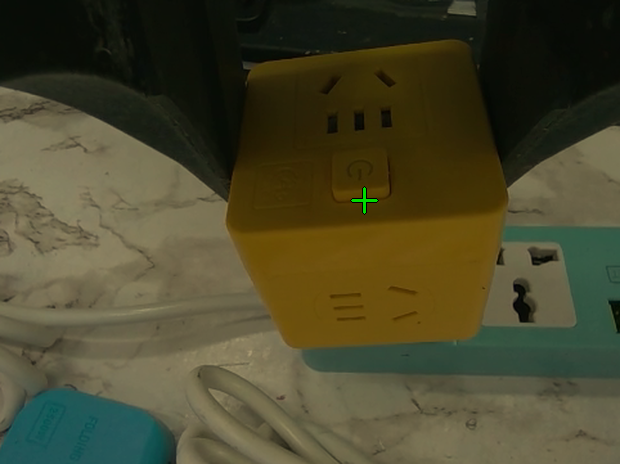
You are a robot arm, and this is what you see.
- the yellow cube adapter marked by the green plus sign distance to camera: 0.105 meters
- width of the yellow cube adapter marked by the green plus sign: 0.059 meters
